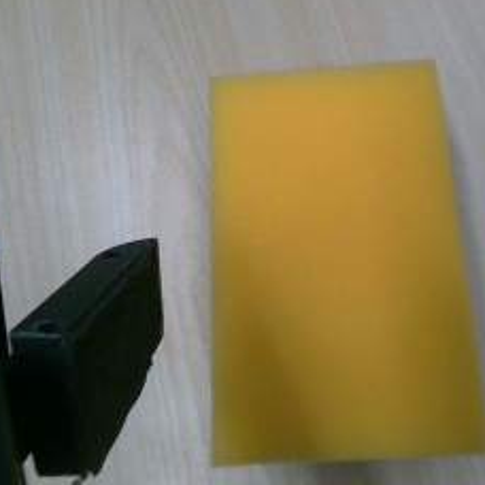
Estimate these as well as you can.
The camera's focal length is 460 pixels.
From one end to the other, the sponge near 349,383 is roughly 10.8 centimetres.
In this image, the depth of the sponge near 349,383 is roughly 11.7 centimetres.
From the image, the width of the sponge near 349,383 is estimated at 6.7 centimetres.
